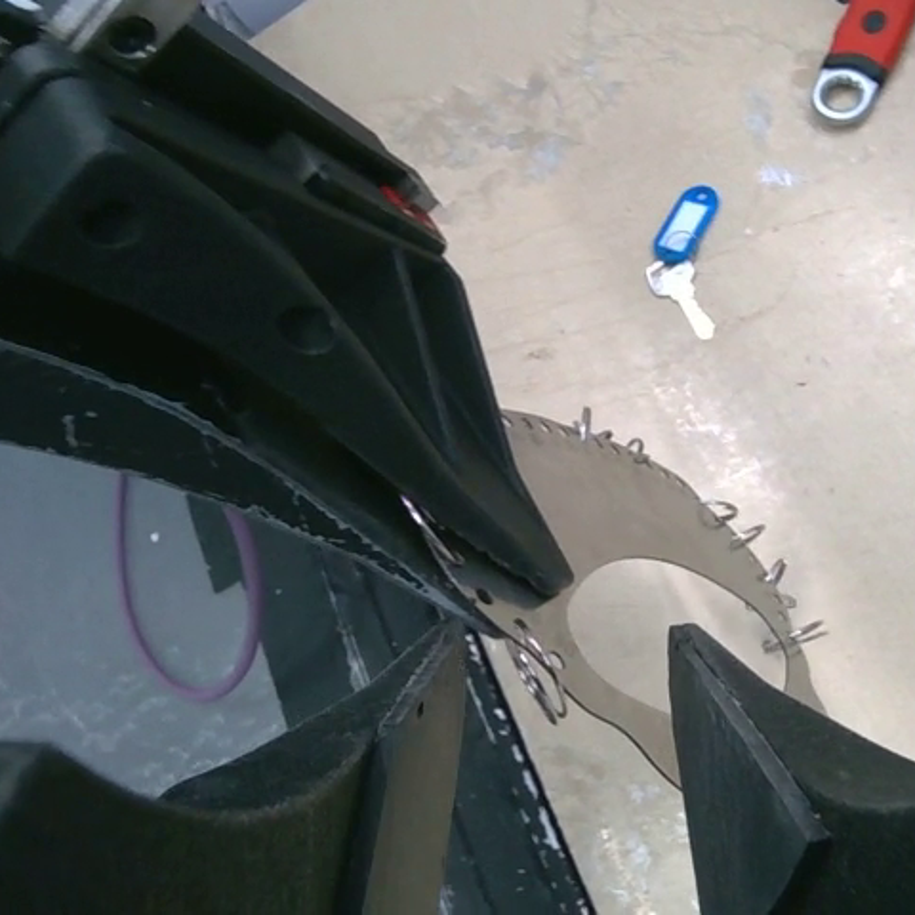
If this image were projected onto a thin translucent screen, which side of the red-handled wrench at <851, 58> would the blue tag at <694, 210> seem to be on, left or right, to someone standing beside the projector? left
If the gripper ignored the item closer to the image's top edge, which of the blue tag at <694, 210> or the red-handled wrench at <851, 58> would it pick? the blue tag
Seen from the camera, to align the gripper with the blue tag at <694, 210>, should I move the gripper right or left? right
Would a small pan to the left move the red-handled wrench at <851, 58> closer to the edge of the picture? yes
